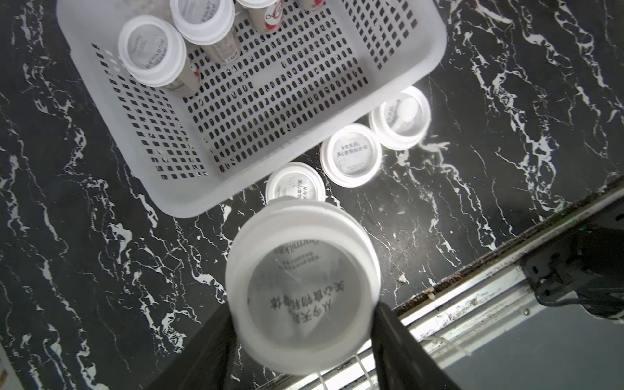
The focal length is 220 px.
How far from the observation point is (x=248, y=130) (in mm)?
319

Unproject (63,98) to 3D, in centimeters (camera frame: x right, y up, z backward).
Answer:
(-36.4, 13.0, -32.8)

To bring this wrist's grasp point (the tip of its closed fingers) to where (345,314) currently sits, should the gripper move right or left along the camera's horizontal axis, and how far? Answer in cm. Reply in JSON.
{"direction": "right", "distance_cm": 1.7}

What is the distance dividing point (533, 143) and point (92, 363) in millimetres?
734

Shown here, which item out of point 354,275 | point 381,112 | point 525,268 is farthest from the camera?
point 525,268

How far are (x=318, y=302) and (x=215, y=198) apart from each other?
0.530 feet

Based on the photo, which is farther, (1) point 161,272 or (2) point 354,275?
(1) point 161,272

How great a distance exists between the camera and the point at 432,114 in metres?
0.328

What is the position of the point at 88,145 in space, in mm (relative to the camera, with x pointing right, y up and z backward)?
(-326, 63, -328)

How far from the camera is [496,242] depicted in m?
0.330

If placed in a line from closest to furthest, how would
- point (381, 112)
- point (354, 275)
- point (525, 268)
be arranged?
point (354, 275), point (381, 112), point (525, 268)

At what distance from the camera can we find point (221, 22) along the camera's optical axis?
246mm

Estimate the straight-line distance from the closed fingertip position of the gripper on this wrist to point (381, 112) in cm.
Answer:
21.4

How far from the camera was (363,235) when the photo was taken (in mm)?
91

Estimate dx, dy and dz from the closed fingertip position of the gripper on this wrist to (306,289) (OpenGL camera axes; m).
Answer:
(0.000, 0.009, -0.002)

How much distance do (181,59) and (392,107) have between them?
0.817 ft

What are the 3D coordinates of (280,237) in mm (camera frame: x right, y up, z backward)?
(-10, -18, -86)

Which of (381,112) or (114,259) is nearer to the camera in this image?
(381,112)

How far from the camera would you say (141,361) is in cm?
32.6

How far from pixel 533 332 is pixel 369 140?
37.6 centimetres

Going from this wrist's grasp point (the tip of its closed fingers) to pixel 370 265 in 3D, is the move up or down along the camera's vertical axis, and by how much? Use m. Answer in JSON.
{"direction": "up", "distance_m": 0.022}

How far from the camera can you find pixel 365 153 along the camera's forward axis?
254 millimetres

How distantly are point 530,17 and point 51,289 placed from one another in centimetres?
81.7

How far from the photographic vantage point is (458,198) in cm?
33.0

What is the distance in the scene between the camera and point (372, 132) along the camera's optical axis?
25.5 cm

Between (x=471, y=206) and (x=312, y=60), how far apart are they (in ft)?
1.031

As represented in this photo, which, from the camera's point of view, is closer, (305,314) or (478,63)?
(305,314)
